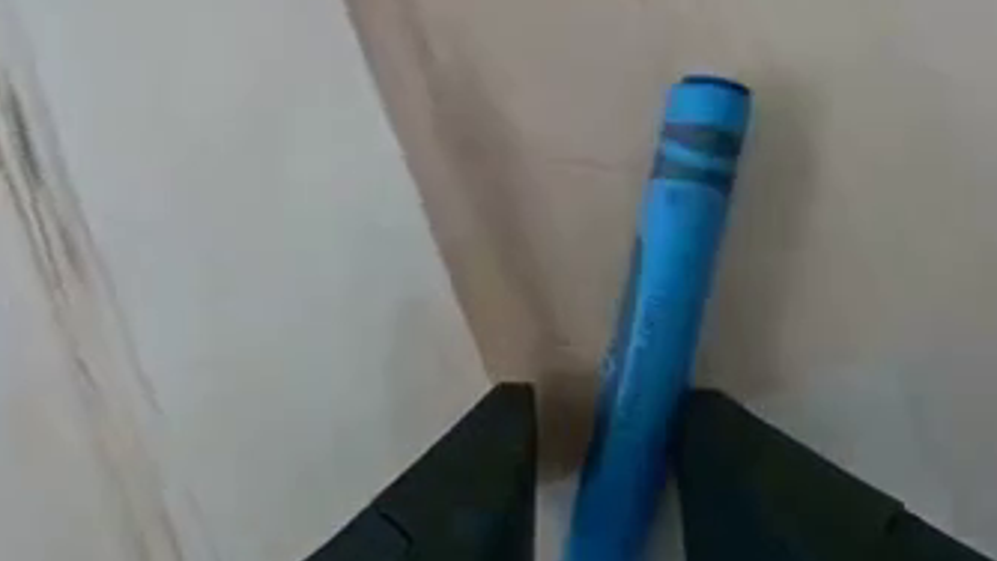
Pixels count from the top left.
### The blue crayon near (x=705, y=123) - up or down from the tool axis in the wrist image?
Up.

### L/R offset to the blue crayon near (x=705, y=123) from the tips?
Right 0.006m.

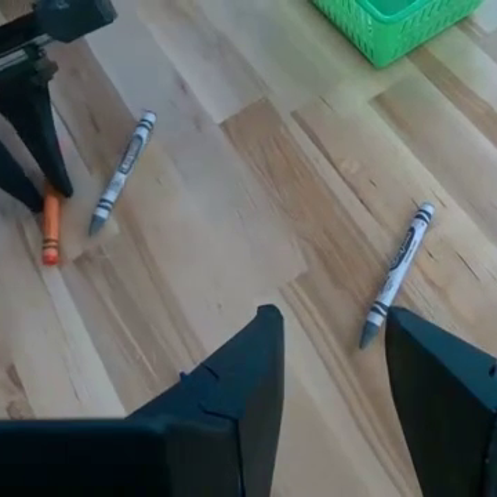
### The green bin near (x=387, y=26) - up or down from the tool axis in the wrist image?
Up.

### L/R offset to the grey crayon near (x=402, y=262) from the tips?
Right 0.048m.

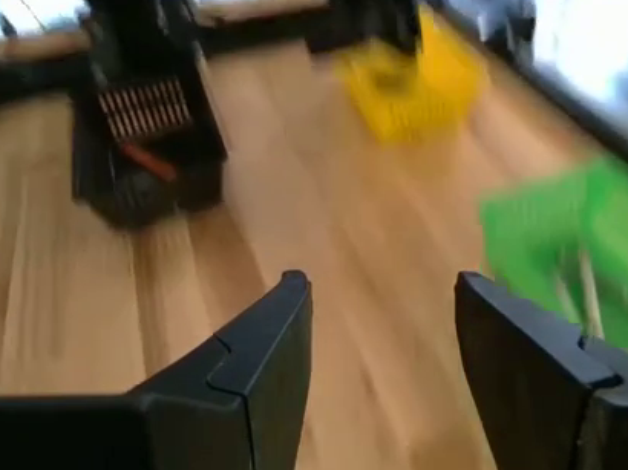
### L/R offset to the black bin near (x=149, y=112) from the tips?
Left 0.199m.

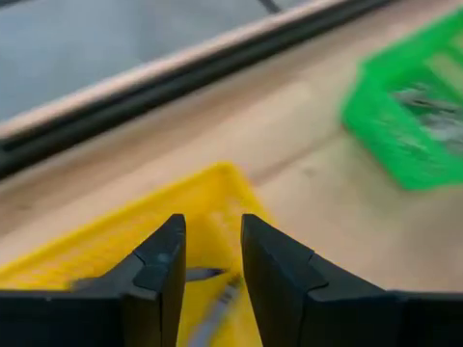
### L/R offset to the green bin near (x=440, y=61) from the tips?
Right 0.232m.

